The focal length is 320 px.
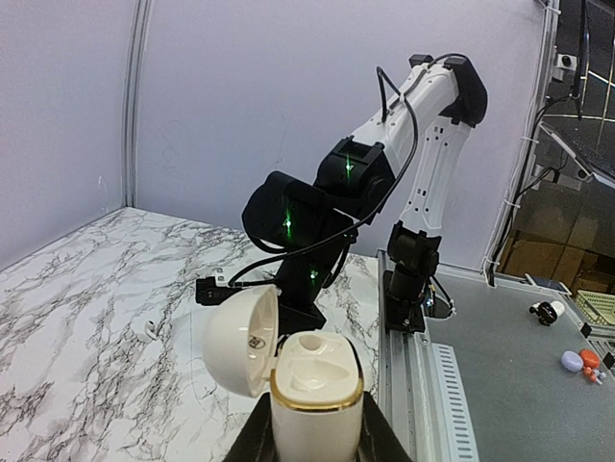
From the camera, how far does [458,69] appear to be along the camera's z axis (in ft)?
1.193

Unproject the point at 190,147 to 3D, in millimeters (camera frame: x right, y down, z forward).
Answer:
(-321, -234, 786)

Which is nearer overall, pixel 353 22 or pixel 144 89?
pixel 353 22

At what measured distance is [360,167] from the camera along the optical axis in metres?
0.335

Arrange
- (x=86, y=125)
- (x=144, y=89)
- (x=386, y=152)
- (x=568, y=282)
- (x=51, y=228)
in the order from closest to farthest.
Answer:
(x=386, y=152) < (x=51, y=228) < (x=86, y=125) < (x=144, y=89) < (x=568, y=282)

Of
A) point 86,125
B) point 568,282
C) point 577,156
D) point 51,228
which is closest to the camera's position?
point 577,156

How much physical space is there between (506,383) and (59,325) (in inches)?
26.72

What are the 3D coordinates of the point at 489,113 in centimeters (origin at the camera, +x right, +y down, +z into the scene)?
(40.0, -28.2, 62.6)

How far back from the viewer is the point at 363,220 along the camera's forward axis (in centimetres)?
34.4

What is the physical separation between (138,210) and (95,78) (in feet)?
1.230

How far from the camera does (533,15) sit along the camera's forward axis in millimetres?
514

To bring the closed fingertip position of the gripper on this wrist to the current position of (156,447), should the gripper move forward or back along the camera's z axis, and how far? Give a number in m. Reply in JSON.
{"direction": "forward", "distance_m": 0.161}

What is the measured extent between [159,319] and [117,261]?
0.209 m

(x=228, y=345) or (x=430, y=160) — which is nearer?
(x=228, y=345)

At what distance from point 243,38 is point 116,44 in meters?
0.347

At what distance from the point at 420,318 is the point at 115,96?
89.7 cm

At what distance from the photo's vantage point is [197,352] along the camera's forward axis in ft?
1.286

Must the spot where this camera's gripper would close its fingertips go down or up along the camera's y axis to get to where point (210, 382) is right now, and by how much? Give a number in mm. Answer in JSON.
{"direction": "down", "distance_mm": 121}

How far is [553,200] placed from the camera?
214.9 centimetres

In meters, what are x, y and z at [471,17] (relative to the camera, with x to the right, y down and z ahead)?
(0.356, -0.494, 0.555)

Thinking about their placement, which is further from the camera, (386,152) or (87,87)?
(87,87)

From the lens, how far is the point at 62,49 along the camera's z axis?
18.79 inches

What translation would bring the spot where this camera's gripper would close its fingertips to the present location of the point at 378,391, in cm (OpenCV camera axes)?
(8.2, 14.4, 28.7)

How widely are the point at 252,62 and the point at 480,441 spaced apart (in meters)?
0.841

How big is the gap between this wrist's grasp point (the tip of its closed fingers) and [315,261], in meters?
0.261

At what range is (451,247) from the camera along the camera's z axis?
753mm

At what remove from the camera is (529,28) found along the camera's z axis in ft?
1.736
